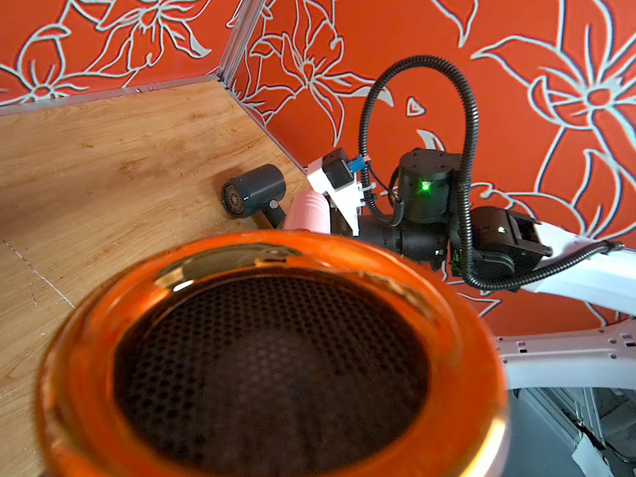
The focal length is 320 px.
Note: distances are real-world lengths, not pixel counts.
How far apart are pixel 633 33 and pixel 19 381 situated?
35.80 inches

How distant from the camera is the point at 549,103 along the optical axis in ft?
1.987

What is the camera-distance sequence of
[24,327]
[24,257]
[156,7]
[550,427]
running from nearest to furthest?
1. [24,327]
2. [24,257]
3. [156,7]
4. [550,427]

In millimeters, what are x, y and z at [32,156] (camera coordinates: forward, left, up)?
(401, 414, 111)

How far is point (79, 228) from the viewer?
1.299 feet

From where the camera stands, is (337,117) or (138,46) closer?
(138,46)

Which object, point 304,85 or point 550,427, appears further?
point 550,427

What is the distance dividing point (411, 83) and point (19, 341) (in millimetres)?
748

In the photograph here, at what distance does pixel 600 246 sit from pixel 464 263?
129mm

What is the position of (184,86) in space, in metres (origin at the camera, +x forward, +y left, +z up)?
(0.677, 0.306, 0.327)

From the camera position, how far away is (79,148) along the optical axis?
17.74 inches

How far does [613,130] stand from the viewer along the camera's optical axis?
0.590 m

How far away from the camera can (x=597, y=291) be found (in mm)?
354

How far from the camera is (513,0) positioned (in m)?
0.560

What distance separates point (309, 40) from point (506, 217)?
0.582 meters

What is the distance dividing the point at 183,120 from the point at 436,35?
1.699 ft

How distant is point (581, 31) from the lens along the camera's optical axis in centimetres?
54.8

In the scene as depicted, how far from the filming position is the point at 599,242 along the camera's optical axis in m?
0.354

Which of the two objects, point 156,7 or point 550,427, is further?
point 550,427

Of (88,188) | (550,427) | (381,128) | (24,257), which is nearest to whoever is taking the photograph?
(24,257)

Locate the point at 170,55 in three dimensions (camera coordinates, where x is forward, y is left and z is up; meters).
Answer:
(0.620, 0.313, 0.366)

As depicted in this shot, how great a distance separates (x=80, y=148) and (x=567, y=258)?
2.099ft

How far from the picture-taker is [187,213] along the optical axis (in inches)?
20.32
